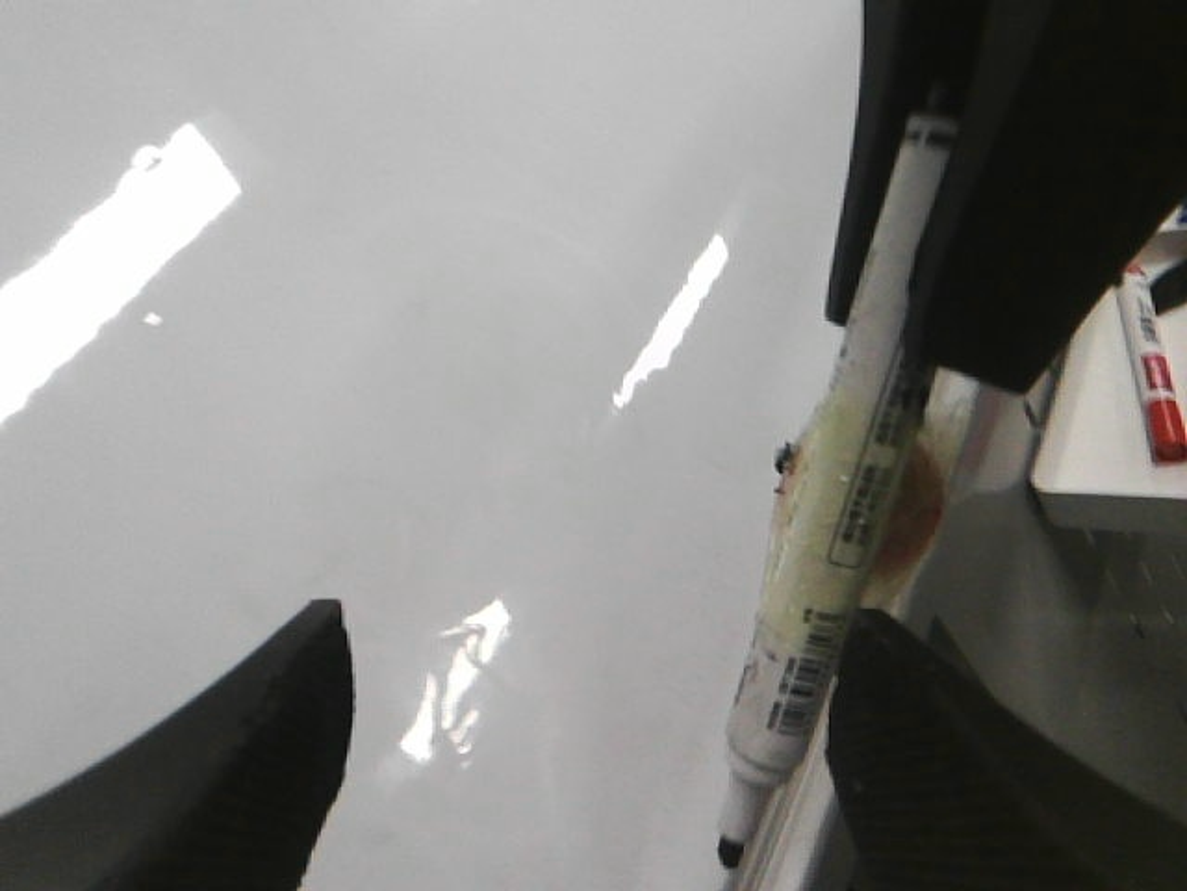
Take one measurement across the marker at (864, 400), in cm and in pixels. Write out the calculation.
Actual size ≈ 12.7 cm
Edge pixels: (719, 831), (955, 135)
Apparent size = √((955 - 719)² + (831 - 135)²) = 735 px
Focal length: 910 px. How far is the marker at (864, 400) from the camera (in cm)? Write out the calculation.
Distance = focal length · actual size / apparent size = 910 · 12.7 / 735 = 15.7 cm
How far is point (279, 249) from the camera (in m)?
0.28
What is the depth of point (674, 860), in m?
0.23
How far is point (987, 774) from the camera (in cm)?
7.8
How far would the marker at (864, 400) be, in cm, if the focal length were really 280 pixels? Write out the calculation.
Distance = focal length · actual size / apparent size = 280 · 12.7 / 735 = 4.8 cm
